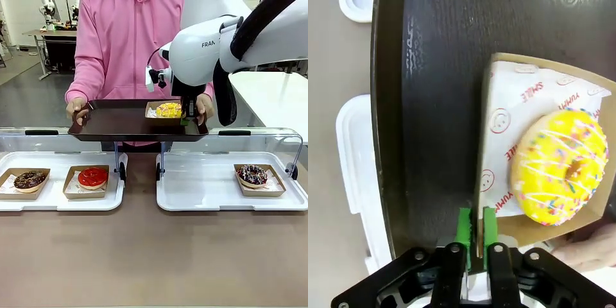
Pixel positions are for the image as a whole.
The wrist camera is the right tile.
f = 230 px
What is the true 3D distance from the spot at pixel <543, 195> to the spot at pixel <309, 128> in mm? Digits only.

340

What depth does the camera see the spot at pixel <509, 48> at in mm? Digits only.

152

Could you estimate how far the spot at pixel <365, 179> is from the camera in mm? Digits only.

344

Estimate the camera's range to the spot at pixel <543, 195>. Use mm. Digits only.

152

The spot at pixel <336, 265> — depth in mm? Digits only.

382

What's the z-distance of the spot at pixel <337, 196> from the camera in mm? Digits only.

348

